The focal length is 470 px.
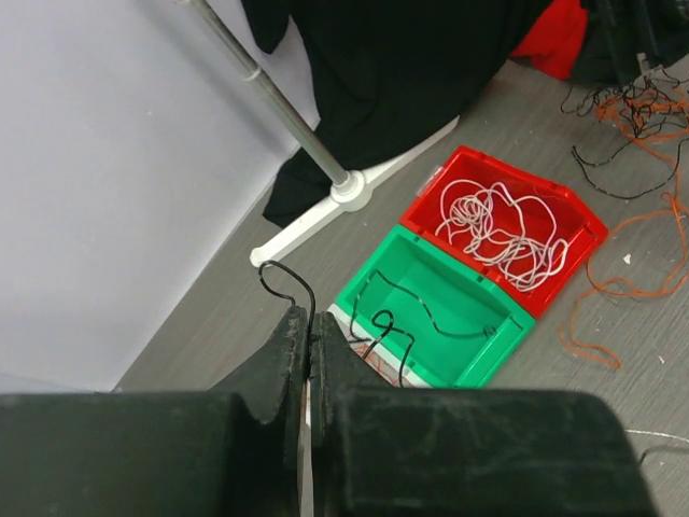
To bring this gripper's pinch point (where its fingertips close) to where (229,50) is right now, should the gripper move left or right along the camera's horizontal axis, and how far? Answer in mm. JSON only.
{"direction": "left", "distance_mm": 106}

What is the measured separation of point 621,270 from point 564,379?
130 mm

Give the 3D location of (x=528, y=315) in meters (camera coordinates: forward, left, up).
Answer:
(0.489, -0.187, -0.058)

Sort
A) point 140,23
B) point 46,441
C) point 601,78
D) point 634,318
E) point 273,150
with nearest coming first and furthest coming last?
point 46,441 < point 601,78 < point 634,318 < point 140,23 < point 273,150

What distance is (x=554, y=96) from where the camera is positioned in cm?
61.9

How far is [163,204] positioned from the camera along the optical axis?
0.701 metres

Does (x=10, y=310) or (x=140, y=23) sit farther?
(x=10, y=310)

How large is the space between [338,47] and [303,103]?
0.439 feet

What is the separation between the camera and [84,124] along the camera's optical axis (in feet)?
1.886

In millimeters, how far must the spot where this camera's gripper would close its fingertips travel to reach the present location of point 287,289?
550

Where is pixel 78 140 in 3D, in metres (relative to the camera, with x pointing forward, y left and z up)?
(0.579, 0.345, 0.153)

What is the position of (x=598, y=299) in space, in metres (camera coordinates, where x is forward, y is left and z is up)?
(0.503, -0.265, -0.044)

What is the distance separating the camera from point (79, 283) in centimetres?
66.8

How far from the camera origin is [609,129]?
0.569m

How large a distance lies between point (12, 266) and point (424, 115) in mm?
600

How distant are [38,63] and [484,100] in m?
0.571

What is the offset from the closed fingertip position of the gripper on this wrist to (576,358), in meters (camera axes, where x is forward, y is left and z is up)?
(0.342, -0.249, -0.083)

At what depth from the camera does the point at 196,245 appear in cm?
77.6

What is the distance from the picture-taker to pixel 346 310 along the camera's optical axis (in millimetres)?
542

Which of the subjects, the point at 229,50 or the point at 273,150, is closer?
the point at 229,50

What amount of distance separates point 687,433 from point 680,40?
335 mm

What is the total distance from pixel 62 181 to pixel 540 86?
0.646 meters

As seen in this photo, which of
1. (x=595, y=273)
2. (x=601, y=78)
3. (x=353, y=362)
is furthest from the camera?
(x=595, y=273)

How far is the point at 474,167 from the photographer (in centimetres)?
55.8

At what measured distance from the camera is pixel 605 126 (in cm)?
57.3

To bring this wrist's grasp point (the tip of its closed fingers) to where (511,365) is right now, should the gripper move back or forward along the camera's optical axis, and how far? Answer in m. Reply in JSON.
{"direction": "forward", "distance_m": 0.366}
